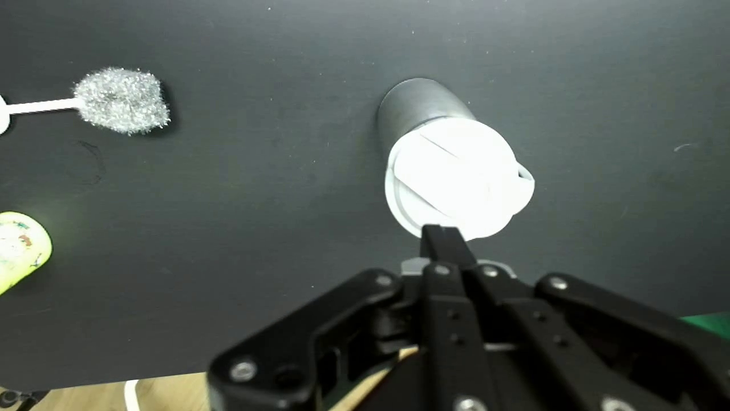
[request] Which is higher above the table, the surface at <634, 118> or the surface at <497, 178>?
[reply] The surface at <497, 178>.
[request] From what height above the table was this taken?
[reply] About 49.9 centimetres.
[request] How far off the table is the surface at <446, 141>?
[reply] About 23.9 centimetres.
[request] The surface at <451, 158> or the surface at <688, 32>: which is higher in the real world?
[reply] The surface at <451, 158>.
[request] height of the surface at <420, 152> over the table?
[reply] About 24.4 centimetres.
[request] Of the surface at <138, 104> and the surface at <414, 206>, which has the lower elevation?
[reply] The surface at <138, 104>.
